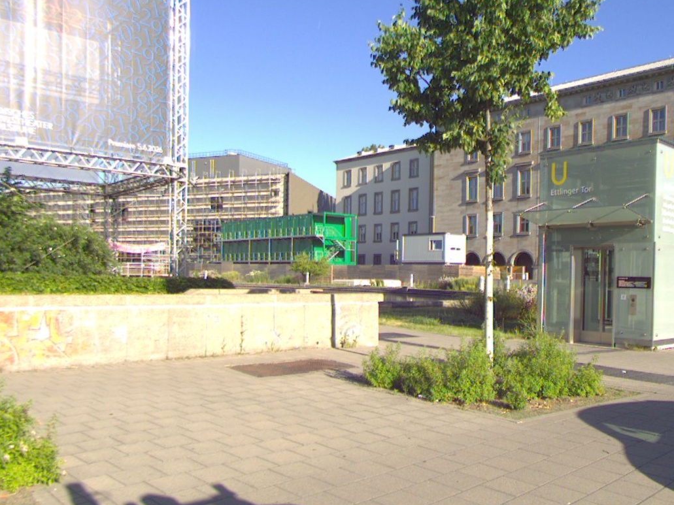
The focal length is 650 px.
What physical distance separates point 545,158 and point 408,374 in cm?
908

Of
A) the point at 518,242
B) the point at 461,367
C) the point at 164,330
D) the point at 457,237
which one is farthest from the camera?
the point at 518,242

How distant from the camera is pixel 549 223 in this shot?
581 inches

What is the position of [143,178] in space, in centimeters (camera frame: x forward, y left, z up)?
(1924, 557, 205)

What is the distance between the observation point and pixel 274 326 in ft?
35.1

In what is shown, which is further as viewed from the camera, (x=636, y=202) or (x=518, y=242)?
(x=518, y=242)

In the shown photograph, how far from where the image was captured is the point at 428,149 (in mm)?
8658

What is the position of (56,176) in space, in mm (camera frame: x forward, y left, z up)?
(19640, 8183, 2117)

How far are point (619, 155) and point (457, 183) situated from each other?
62.7 meters

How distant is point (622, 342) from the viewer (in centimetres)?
1343

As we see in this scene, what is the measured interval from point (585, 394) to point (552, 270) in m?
7.50

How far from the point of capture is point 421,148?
8.60 meters

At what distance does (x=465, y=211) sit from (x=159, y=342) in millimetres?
67650

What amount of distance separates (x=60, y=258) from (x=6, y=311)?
23.7 ft

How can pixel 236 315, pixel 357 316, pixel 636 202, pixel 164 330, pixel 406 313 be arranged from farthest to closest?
pixel 406 313
pixel 636 202
pixel 357 316
pixel 236 315
pixel 164 330

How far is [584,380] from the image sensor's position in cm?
777

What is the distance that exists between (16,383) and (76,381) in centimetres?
61

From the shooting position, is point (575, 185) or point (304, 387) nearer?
point (304, 387)

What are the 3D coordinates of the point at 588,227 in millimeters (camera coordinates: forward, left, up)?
(14140, -5576, 549)

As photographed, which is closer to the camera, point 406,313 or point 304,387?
point 304,387

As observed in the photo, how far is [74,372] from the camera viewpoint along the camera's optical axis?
8197mm

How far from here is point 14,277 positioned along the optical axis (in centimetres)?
1341

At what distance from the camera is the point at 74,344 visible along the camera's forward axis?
8773 millimetres
